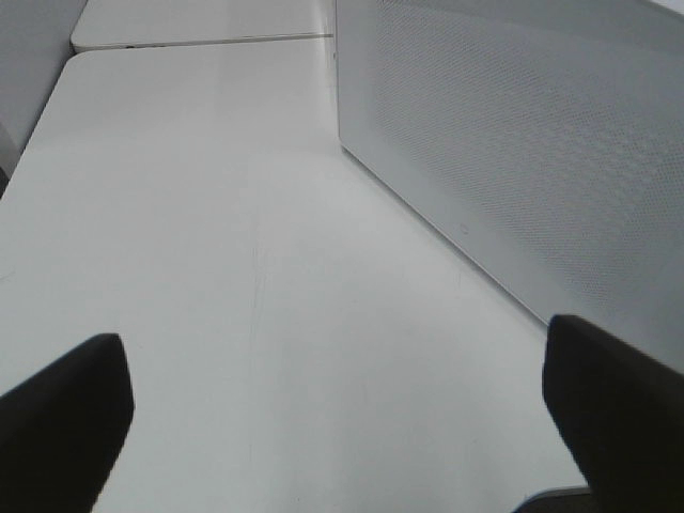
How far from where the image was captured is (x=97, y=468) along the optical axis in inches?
4.15

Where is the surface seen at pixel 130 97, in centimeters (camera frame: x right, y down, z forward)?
(-24.6, -16.0, 62.5)

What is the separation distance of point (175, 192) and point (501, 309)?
322 millimetres

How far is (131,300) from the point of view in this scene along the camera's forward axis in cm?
43.8

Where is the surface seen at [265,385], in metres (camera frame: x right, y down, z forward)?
(-0.054, 0.111, 0.385)

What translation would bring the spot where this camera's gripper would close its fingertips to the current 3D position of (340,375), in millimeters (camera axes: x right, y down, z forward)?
(0, 73, 266)

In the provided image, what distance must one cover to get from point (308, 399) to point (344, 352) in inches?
1.76

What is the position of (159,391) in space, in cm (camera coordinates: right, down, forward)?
(-13.1, 11.5, 38.5)

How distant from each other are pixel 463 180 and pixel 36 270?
36.9 centimetres

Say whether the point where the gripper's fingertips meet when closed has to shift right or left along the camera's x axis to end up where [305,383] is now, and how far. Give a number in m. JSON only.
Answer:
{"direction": "left", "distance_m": 0.025}

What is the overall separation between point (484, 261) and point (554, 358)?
0.327 metres

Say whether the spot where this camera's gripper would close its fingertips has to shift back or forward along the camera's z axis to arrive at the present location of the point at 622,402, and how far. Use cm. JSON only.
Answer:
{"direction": "back", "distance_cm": 2.8}

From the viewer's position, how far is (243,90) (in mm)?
627

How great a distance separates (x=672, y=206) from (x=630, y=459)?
21.9 centimetres

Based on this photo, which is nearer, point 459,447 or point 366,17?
point 459,447

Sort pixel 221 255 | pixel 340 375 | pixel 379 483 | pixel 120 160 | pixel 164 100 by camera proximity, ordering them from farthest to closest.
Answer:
1. pixel 164 100
2. pixel 120 160
3. pixel 221 255
4. pixel 340 375
5. pixel 379 483

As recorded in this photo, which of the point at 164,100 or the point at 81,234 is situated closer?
the point at 81,234

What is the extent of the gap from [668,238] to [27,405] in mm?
296

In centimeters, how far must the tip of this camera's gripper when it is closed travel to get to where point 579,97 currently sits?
23.3

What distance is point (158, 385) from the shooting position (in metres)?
0.388

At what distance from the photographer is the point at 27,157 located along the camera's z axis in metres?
0.562

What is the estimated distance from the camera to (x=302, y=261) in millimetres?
458

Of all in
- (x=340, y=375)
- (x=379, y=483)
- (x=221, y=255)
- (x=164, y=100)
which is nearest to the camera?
(x=379, y=483)

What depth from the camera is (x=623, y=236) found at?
0.993ft

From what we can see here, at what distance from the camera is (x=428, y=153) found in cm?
42.4

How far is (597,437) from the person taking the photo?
101 mm
